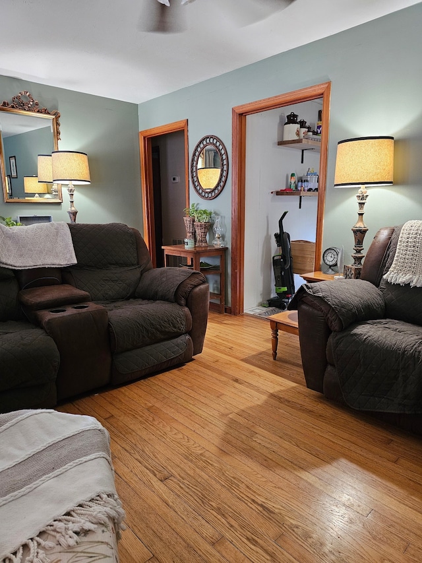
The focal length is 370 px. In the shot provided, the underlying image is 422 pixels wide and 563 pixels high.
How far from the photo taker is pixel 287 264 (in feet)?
13.8

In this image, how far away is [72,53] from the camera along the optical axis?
3.22 meters

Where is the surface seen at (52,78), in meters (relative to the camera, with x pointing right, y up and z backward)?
(-1.64, 2.11, -3.85)

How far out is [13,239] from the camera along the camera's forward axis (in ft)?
8.21

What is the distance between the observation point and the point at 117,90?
4.26 meters

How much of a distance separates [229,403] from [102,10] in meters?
2.69

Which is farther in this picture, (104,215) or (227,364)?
(104,215)

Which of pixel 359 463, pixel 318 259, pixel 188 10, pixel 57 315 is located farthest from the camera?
pixel 318 259

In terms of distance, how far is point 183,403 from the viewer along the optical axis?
7.12ft

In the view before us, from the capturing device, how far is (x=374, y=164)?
2.42m

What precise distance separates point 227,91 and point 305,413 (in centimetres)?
311

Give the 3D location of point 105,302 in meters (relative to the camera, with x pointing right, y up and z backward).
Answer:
(-0.78, -0.16, -2.74)

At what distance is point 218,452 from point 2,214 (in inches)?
136

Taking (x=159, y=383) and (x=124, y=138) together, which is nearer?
(x=159, y=383)

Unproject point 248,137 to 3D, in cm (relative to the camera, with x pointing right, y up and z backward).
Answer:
(38, 147, -379)

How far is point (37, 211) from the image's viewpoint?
415 cm

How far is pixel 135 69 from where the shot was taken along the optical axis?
3576 mm

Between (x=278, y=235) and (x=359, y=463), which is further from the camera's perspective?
(x=278, y=235)

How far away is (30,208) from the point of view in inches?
161

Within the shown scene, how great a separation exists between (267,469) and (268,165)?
3291 millimetres

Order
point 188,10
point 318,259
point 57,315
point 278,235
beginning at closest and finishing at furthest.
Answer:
point 57,315 < point 188,10 < point 318,259 < point 278,235

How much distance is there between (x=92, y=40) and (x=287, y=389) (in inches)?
119

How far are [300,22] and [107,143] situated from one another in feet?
9.11
